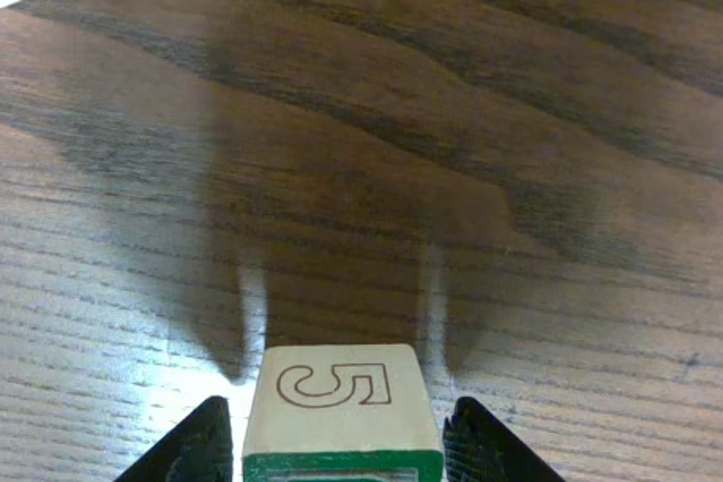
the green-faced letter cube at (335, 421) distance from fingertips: 15 millimeters
